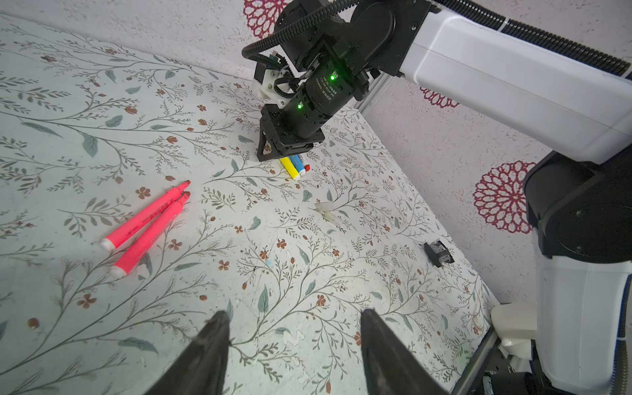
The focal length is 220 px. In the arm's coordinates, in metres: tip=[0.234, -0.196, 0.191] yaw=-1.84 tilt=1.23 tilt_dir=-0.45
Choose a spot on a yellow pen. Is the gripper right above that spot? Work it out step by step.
Yellow pen: at (288, 166)
Where the gripper would land: (204, 369)
Offset right in the picture ≈ 0.074 m
Offset up in the picture ≈ 0.297 m
Picture right, in the arm's axes = (cos(yaw), sin(yaw)) = (cos(-1.84), sin(-1.84)) = (-0.266, -0.964)
Picture up, in the arm's axes = (-sin(yaw), cos(yaw)) = (0.964, -0.266)
Move = offset right · picture right + offset up · picture up = 0.074 · (-0.266, -0.964) + 0.297 · (0.964, -0.266) = (0.267, -0.150) m
Goal = tip + move = (0.234, -0.196) + (0.267, -0.150) = (0.501, -0.346) m
Distance to move = √(0.267² + (-0.150)²) = 0.306 m
Lined up (within 0.02 m)? 0.306 ≥ 0.02, so no
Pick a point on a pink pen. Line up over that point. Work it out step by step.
Pink pen: at (117, 237)
Where the gripper would land: (204, 369)
Offset right in the picture ≈ -0.119 m
Offset up in the picture ≈ 0.100 m
Picture right, in the arm's axes = (cos(yaw), sin(yaw)) = (cos(-1.84), sin(-1.84)) = (-0.266, -0.964)
Picture up, in the arm's axes = (-sin(yaw), cos(yaw)) = (0.964, -0.266)
Move = offset right · picture right + offset up · picture up = -0.119 · (-0.266, -0.964) + 0.100 · (0.964, -0.266) = (0.128, 0.088) m
Goal = tip + move = (0.234, -0.196) + (0.128, 0.088) = (0.362, -0.108) m
Distance to move = √(0.128² + 0.088²) = 0.155 m
Lined up to begin with (within 0.02 m)? 0.155 ≥ 0.02, so no
